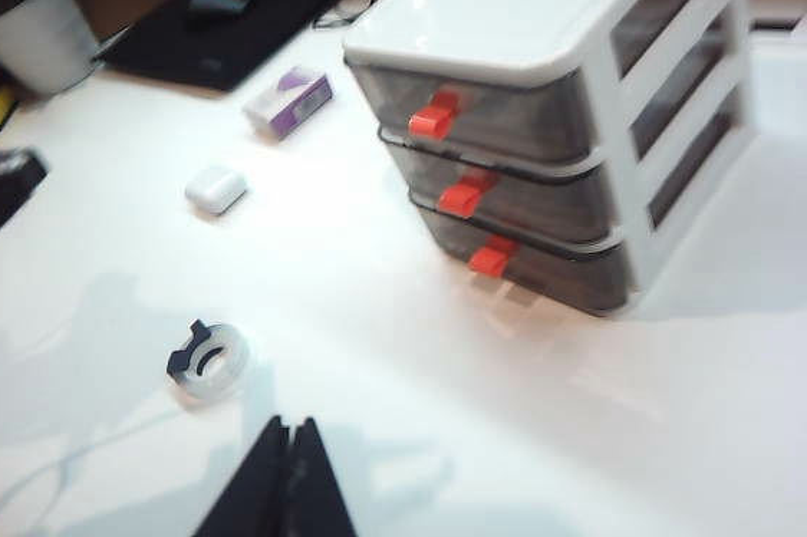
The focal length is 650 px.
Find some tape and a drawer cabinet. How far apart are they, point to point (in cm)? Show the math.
Tape: at (208, 361), depth ≈ 42.6 cm
Drawer cabinet: at (565, 78), depth ≈ 25.1 cm
Offset in the image plane ≈ 23.4 cm
Depth offset = 42.6 - 25.1 = 17.5 cm
Straight-line distance = √(offset in the image plane² + depth offset²) = √(23.4² + 17.5²) = 29.2 cm
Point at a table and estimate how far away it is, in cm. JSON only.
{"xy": [362, 322], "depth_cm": 40.2}
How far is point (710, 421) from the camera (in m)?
0.28
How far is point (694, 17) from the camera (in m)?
0.30
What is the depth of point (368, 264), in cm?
43.8
